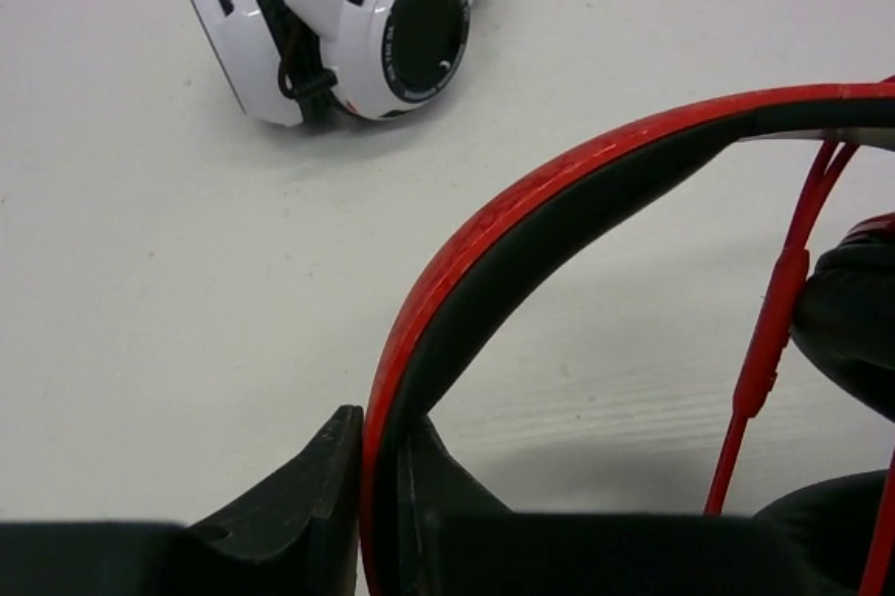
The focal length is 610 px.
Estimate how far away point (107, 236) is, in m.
0.367
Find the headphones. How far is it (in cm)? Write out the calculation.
Pixel: (308, 44)
Edges: (214, 50), (465, 50)
Span in the image = 465 - 214 = 251 px
True span ~ 13.3 cm
Distance from the camera = focal length * true span / span in the image = 610 * 13.3 / 251 = 32.3 cm
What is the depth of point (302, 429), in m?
0.304
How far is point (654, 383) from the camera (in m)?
0.284
